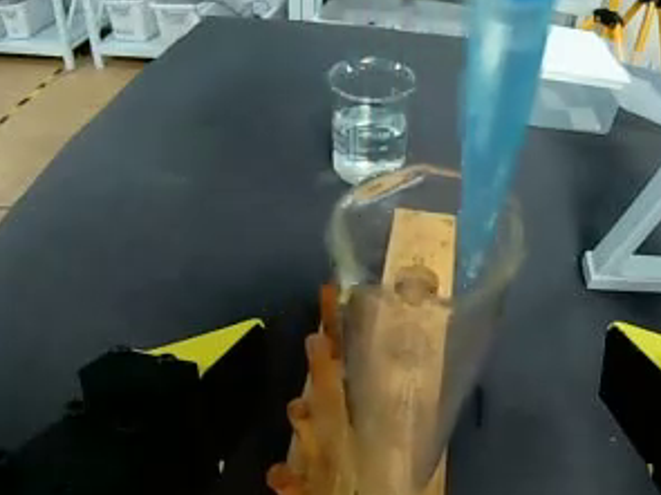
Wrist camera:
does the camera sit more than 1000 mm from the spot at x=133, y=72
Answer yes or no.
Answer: yes
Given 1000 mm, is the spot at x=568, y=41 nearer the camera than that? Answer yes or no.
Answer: yes
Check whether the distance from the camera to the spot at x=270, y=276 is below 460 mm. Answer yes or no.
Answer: yes
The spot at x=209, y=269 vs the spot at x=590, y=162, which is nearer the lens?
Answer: the spot at x=209, y=269
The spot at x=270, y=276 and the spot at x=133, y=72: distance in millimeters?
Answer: 2204 mm
